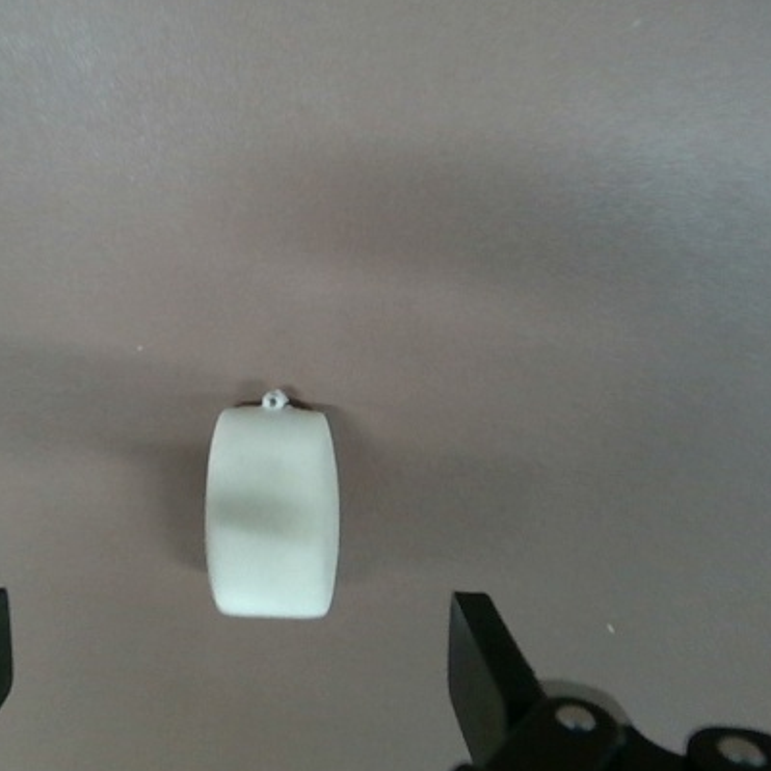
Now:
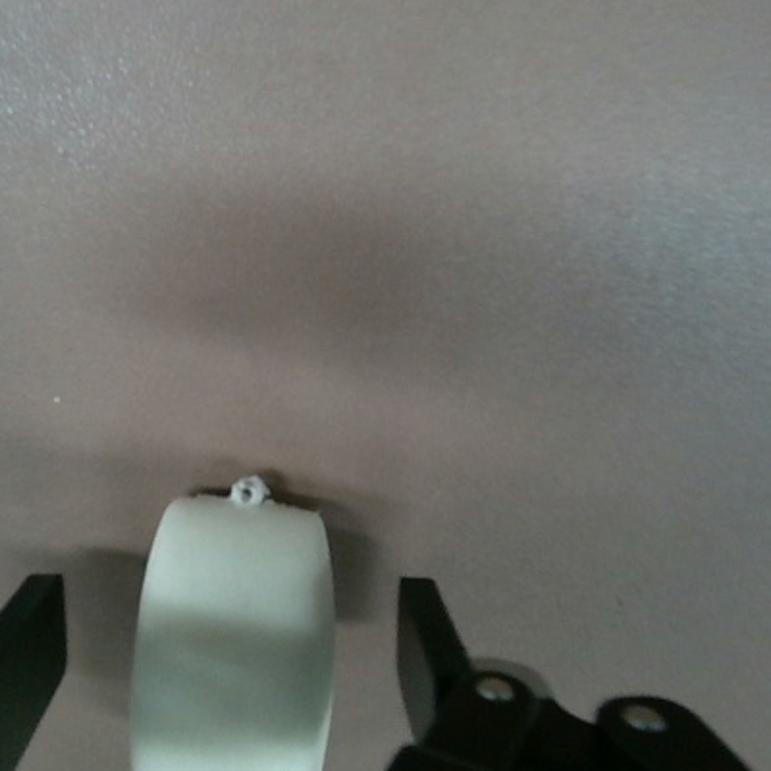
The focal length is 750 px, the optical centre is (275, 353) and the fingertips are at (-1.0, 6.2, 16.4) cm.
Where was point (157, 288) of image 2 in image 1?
[198, 240]
